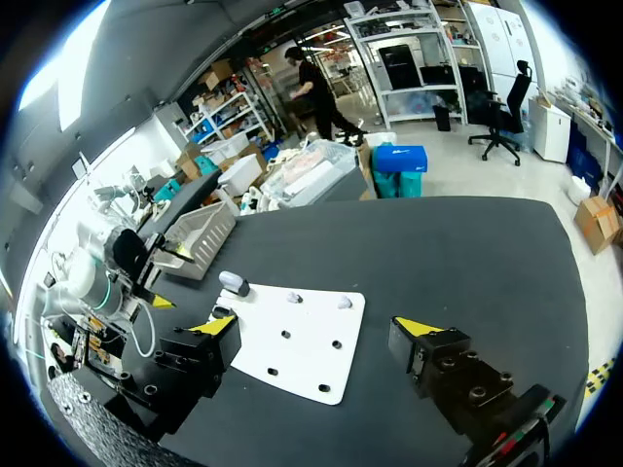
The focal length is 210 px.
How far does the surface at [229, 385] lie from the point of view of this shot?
25.7 cm or so.
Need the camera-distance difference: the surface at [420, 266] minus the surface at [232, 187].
That's about -137.8 cm.
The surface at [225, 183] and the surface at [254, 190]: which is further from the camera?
The surface at [225, 183] is deeper.
